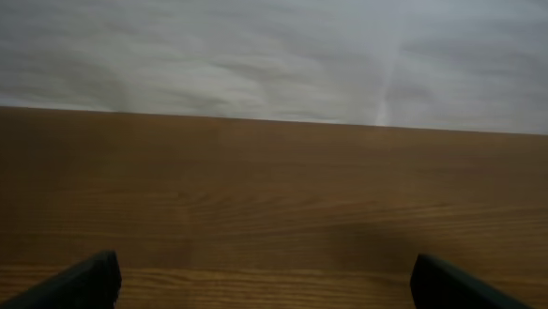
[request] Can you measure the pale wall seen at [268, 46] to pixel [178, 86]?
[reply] 19.6 cm
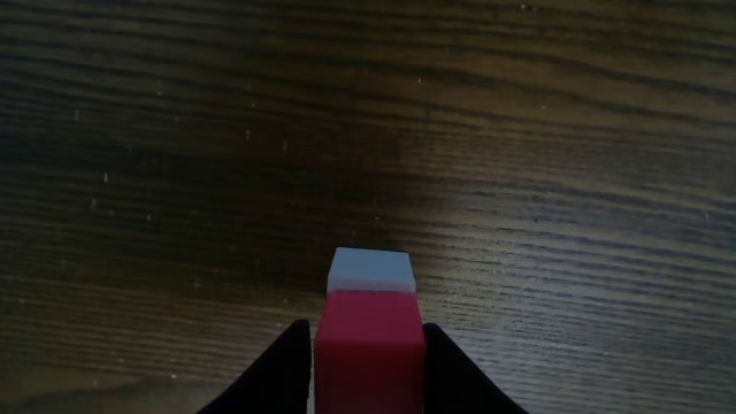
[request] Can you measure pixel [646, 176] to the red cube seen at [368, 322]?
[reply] 10.9 cm
